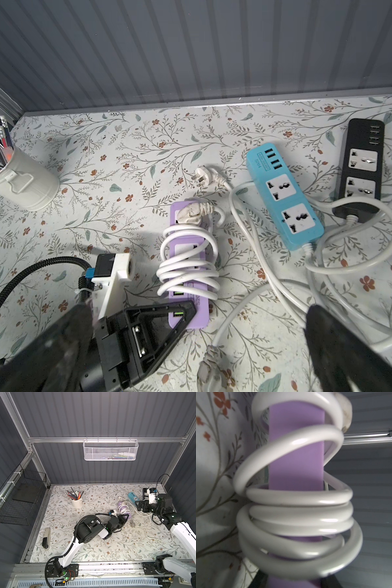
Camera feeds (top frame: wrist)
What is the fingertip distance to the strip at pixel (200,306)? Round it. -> 18 centimetres from the fingertips.
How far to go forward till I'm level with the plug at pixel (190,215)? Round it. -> Approx. 20 centimetres.
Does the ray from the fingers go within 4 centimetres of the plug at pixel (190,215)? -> no
